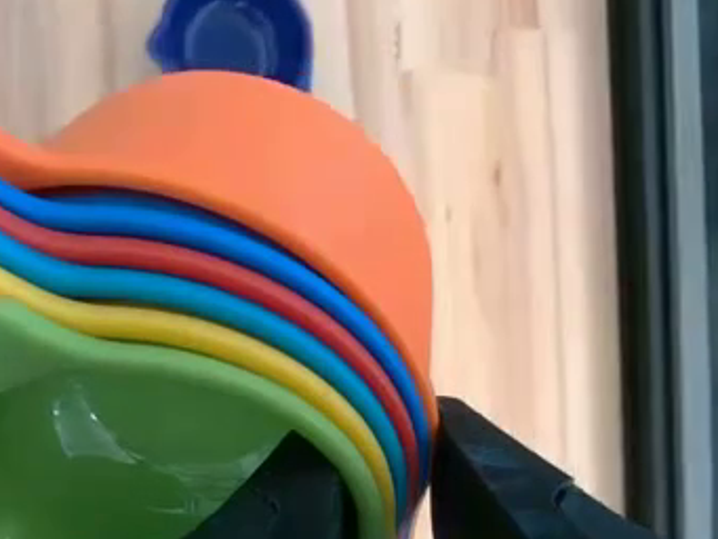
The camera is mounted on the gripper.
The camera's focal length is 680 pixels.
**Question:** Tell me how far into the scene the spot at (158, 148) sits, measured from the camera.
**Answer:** About 0.089 metres

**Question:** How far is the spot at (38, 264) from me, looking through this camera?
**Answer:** About 0.078 metres

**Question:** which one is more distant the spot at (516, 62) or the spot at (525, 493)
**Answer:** The spot at (516, 62)

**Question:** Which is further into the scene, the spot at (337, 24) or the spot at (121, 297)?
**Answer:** The spot at (337, 24)

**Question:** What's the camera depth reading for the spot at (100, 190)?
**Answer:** About 0.082 metres

